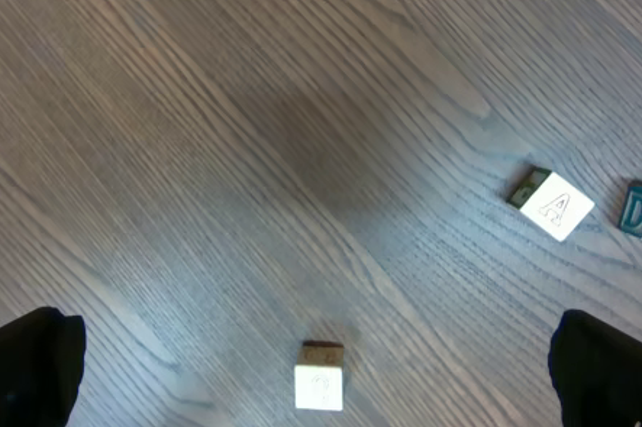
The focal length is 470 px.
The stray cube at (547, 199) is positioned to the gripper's right.
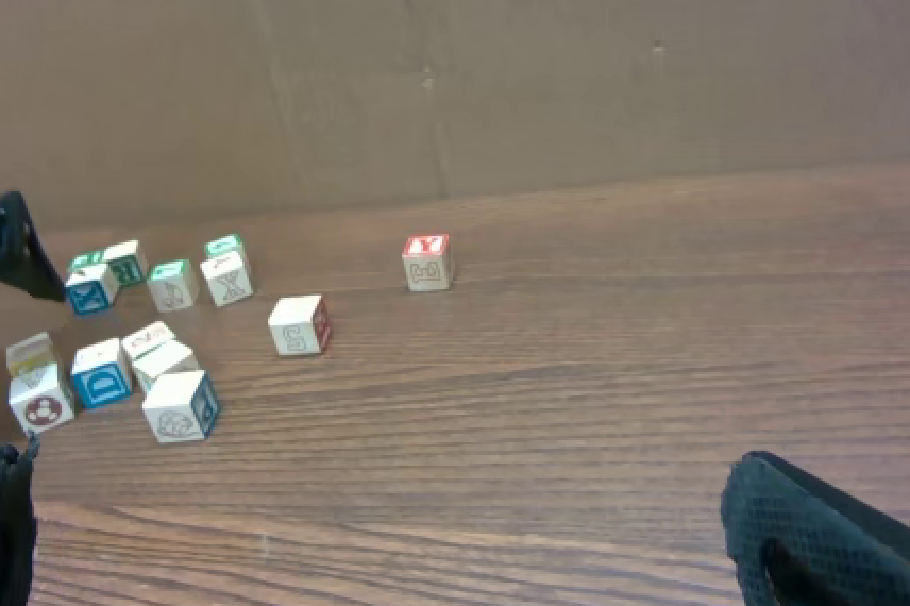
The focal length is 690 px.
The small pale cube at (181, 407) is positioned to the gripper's left.
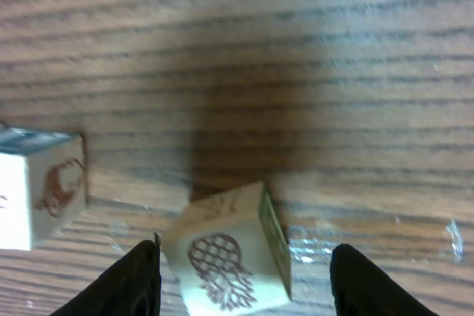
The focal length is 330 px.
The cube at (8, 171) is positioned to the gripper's left.
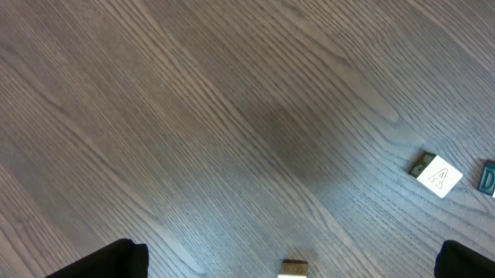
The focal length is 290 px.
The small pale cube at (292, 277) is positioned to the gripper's right.
